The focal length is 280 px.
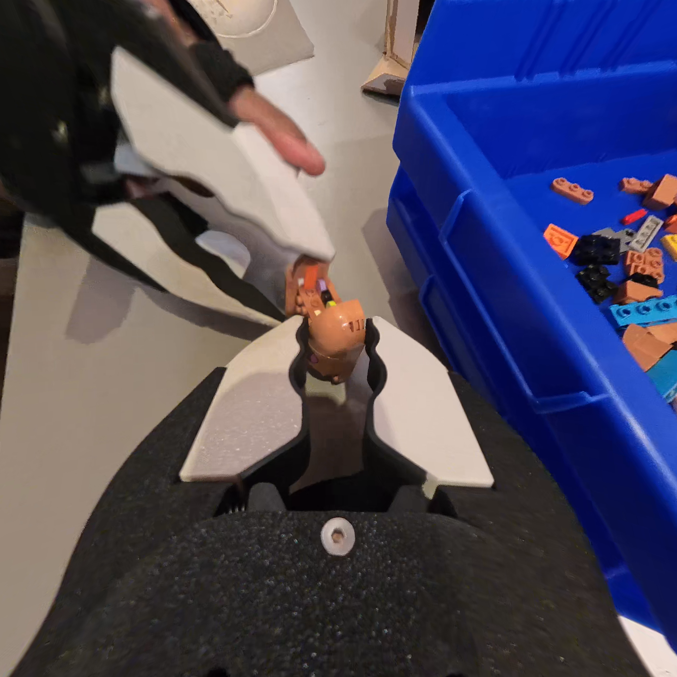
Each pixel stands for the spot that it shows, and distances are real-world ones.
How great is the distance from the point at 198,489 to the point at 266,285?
166 mm

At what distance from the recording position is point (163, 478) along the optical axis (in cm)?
6.2

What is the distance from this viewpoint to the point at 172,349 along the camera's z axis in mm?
192

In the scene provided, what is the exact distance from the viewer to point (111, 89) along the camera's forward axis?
3.72 inches

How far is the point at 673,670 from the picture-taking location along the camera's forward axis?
0.10m

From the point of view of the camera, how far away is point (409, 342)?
109mm

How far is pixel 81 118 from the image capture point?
0.10 m

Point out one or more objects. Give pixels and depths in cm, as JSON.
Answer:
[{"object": "pale table", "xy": [55, 403], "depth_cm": 18.0}, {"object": "blue bin", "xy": [476, 256], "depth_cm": 10.5}, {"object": "booklet", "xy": [263, 36], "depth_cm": 34.3}]

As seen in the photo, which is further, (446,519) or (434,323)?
(434,323)

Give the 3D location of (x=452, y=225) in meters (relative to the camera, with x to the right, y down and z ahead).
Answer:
(0.045, -0.045, 0.113)

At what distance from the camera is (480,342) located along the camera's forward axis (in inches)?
5.10

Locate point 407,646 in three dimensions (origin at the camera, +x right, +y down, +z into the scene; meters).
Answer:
(0.009, 0.042, 0.039)

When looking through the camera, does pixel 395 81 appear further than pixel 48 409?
Yes

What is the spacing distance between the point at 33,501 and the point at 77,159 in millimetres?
181

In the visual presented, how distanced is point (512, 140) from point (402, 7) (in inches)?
9.46

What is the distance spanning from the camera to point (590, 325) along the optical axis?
3.16 inches

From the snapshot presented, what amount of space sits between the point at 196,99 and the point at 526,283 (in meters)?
0.12

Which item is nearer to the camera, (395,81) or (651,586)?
(651,586)
